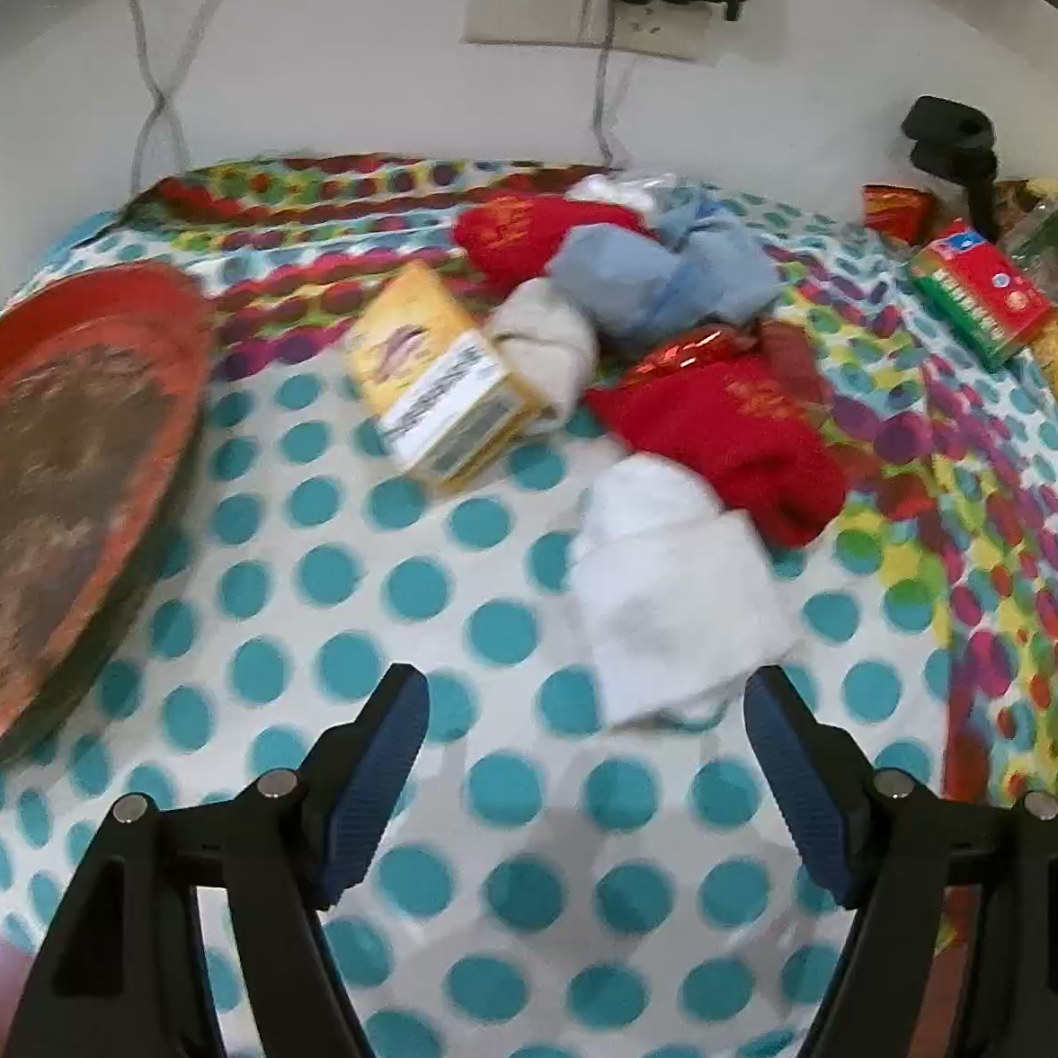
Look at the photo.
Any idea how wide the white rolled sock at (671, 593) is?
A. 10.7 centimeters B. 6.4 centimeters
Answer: B. 6.4 centimeters
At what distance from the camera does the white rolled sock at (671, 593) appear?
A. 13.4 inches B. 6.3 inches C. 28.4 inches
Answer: B. 6.3 inches
